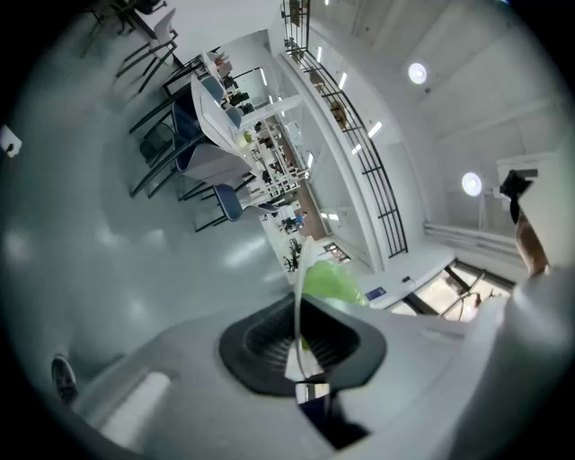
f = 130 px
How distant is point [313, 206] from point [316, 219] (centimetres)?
62.0 cm

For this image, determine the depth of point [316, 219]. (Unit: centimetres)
591.3 cm

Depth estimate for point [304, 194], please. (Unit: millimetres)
5636 mm

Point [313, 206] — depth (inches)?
226.7 in

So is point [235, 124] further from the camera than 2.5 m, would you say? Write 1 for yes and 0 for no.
0

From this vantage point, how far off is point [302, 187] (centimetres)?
553.7 cm

